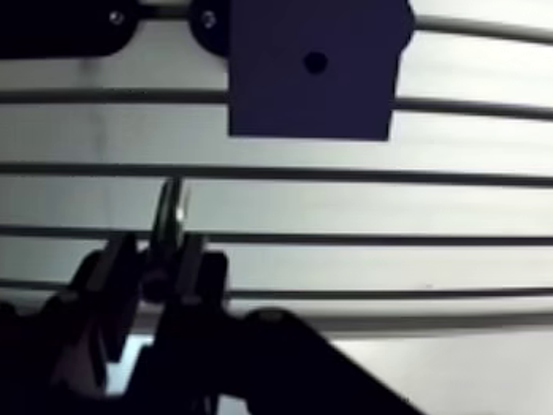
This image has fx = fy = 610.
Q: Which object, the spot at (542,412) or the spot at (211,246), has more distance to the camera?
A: spot at (542,412)
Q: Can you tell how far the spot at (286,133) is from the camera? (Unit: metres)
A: 0.275
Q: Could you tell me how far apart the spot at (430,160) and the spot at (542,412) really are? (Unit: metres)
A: 0.312
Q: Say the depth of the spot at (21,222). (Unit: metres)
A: 0.383
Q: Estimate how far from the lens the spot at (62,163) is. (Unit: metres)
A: 0.366
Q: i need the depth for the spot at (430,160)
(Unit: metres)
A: 0.367
